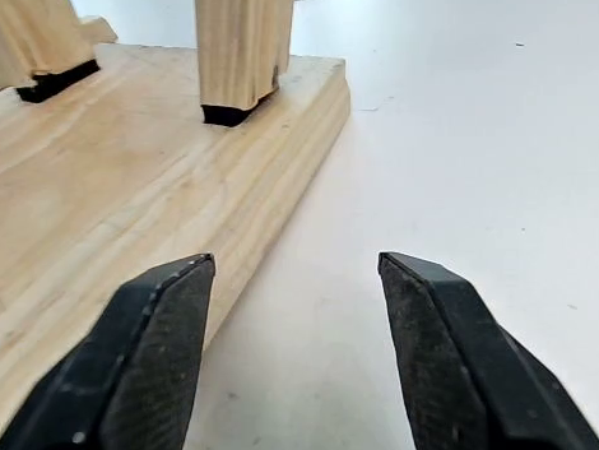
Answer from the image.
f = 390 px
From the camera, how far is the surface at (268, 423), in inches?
about 3.9 inches
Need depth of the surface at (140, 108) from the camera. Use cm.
about 17.8 centimetres
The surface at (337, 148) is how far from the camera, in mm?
about 183 millimetres
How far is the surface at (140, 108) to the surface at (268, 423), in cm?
about 14.7 centimetres
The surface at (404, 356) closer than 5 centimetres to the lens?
no
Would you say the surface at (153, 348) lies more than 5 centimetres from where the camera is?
yes
